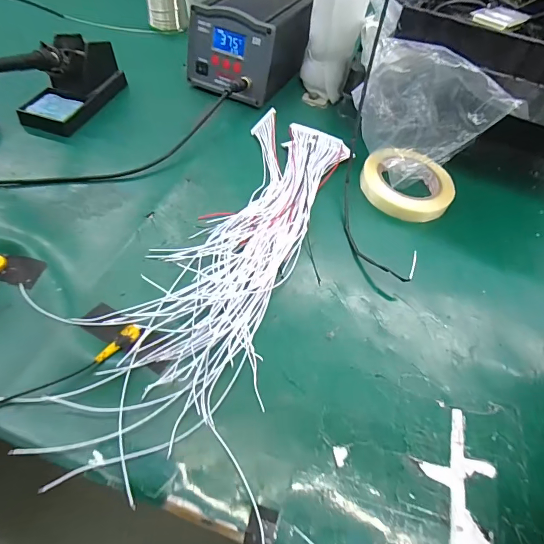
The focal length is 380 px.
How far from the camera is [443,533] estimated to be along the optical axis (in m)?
0.277

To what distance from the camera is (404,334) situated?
0.368m

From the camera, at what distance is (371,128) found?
19.75 inches

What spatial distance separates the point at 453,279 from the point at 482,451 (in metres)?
0.181

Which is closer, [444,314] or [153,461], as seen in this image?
[153,461]

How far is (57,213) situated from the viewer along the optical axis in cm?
41.6

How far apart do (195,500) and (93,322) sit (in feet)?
0.560

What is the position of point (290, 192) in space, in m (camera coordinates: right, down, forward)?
(0.022, -0.094, 0.450)

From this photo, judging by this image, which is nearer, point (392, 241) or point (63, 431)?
point (63, 431)

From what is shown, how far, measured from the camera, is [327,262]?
41.5 cm

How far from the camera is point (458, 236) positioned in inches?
18.45

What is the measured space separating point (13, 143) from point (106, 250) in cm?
23.8

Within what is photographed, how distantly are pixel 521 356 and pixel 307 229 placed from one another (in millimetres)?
251

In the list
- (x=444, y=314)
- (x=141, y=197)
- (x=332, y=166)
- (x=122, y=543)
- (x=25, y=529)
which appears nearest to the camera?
(x=444, y=314)

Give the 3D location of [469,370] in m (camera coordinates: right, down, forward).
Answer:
(0.186, 0.093, 0.358)

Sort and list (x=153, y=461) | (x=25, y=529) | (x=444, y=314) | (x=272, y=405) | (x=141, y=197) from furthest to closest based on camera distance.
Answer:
(x=25, y=529) → (x=141, y=197) → (x=444, y=314) → (x=272, y=405) → (x=153, y=461)

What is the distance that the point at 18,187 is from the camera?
43.6cm

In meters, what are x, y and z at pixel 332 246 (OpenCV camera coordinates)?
(0.069, -0.029, 0.428)

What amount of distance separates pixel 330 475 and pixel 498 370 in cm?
19.6

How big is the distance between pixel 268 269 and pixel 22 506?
3.381 feet

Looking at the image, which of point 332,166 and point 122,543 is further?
point 122,543

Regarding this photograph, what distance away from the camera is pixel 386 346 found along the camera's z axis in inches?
14.18

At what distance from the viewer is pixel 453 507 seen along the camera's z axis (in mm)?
289
